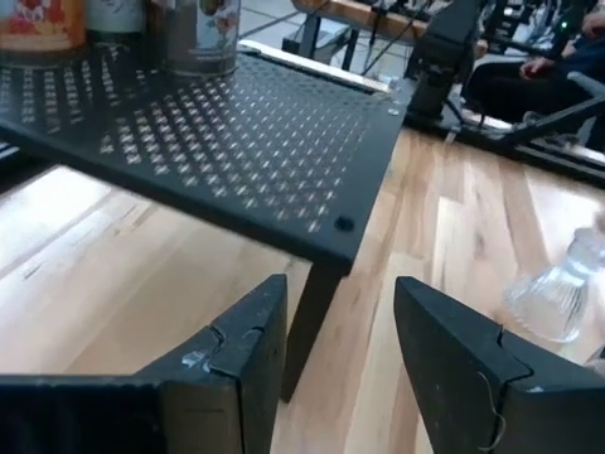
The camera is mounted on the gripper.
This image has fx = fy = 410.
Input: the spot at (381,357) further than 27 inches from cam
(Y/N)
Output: N.
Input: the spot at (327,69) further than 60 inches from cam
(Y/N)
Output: N.
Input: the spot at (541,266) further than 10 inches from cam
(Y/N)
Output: Y.
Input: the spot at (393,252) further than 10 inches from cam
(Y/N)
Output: Y.
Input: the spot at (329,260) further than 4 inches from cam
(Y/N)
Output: Y.
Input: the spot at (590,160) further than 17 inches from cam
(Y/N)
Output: Y.
